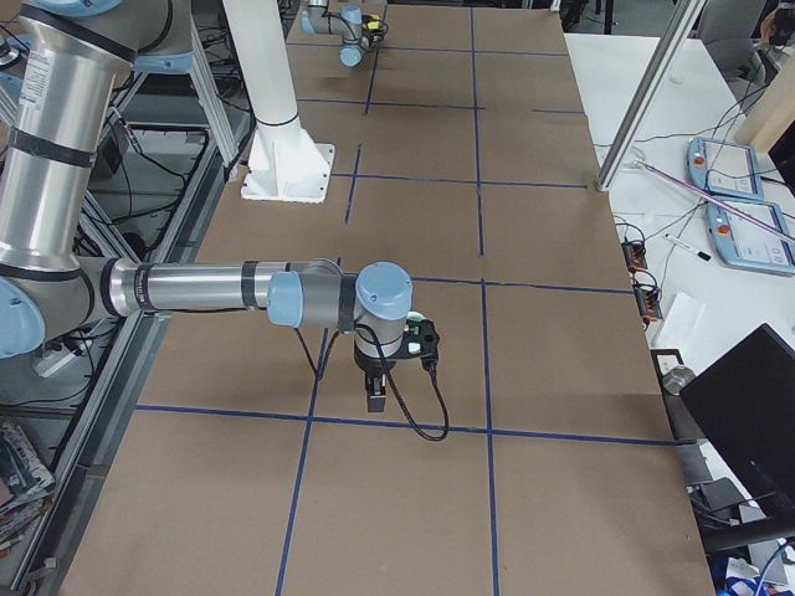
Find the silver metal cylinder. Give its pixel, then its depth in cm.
(677, 378), 109.9 cm
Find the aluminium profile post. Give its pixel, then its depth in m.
(683, 25), 1.017 m
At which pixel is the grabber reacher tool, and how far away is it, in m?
(670, 176), 1.642 m
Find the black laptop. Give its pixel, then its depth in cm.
(744, 401), 82.4 cm
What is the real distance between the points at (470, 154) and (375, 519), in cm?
115.8
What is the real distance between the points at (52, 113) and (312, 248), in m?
0.790
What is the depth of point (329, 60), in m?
1.877
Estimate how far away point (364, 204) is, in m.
1.409
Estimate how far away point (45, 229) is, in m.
0.572
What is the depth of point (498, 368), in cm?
109.5
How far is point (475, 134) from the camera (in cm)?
162.0
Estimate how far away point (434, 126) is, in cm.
164.4
